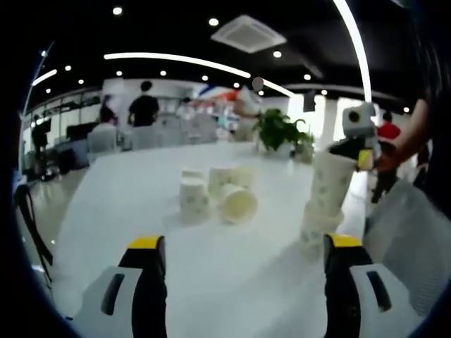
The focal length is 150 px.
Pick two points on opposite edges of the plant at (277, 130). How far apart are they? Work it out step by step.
Actual span ≈ 28.9 cm
Edges: (257, 122), (299, 140)
Span in pixels = √((299 - 257)² + (140 - 122)²) = 46 px
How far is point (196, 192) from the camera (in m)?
0.269
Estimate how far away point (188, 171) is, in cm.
33.4
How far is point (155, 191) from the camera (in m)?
0.392
